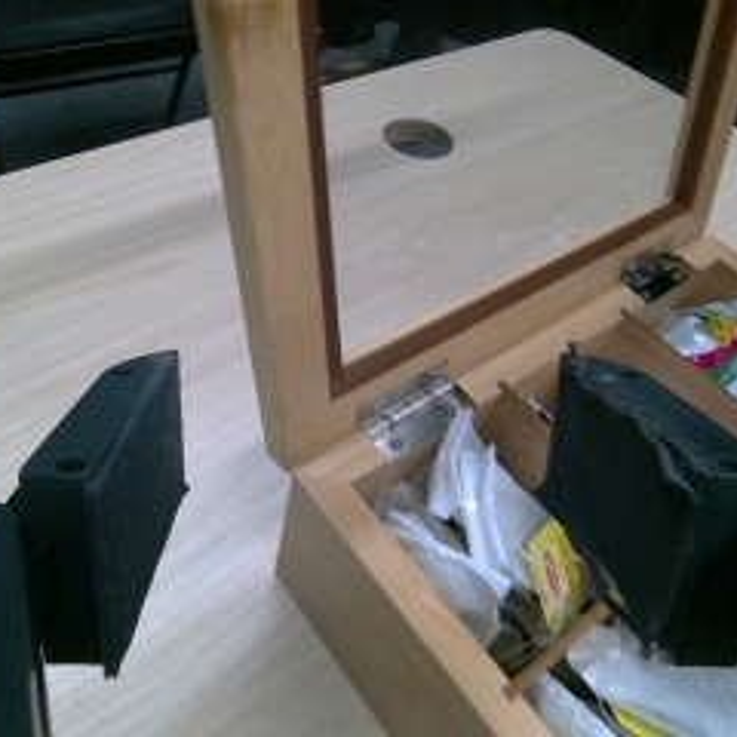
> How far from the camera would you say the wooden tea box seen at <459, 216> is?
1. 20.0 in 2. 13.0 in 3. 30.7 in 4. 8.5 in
4
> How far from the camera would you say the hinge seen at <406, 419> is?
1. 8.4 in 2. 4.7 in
1
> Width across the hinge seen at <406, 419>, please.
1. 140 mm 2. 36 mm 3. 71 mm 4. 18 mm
4
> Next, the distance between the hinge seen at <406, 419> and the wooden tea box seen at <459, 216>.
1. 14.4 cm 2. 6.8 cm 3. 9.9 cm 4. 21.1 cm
2
